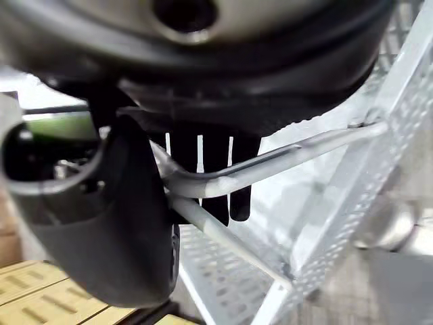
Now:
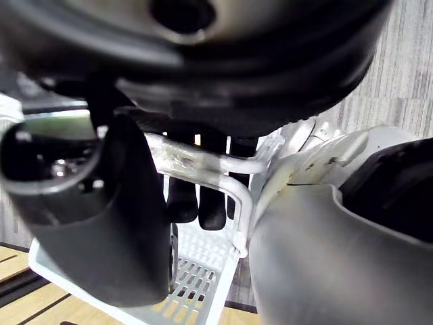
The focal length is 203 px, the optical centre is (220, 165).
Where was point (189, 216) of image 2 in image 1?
on the gripper
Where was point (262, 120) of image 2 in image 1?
on the gripper
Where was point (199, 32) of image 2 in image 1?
moved
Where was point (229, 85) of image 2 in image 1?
on the gripper
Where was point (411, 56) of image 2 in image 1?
out of view
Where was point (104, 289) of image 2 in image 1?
on the gripper
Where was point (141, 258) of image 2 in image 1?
on the gripper
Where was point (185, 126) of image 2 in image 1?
on the gripper
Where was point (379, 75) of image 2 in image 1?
out of view
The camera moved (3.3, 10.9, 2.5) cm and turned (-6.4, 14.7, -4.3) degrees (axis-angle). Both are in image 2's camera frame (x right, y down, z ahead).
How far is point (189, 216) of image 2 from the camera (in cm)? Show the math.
Match in image 1: it moves with the camera, so can't triangulate
Depth by eye ≈ 10.5 cm
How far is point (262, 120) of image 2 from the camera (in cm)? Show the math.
Match in image 1: it moves with the camera, so can't triangulate
Depth by eye ≈ 6.5 cm
